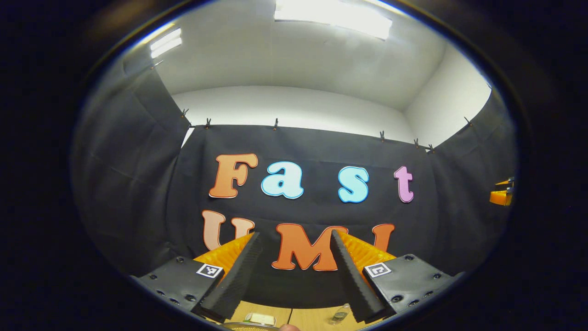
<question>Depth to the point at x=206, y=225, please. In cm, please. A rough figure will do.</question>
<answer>51 cm, roughly.</answer>
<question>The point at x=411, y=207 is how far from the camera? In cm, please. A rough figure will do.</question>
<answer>52 cm.</answer>
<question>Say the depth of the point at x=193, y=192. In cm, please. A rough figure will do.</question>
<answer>It's roughly 56 cm from the lens.</answer>
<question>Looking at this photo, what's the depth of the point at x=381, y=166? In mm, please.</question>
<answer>The point at x=381, y=166 sits about 606 mm away.</answer>
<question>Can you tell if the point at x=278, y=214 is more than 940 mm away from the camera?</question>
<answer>No.</answer>
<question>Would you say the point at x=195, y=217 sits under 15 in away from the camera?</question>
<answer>No.</answer>
